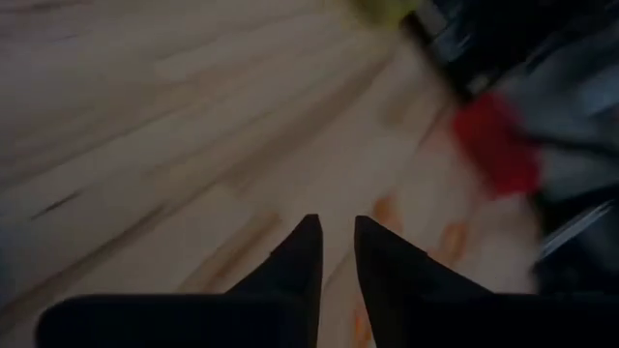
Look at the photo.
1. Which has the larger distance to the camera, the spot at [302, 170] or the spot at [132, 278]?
The spot at [302, 170], it's more distant.
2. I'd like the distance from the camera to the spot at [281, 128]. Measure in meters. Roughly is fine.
The camera is 0.33 m from the spot at [281, 128].
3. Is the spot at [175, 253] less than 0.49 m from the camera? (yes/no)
Yes
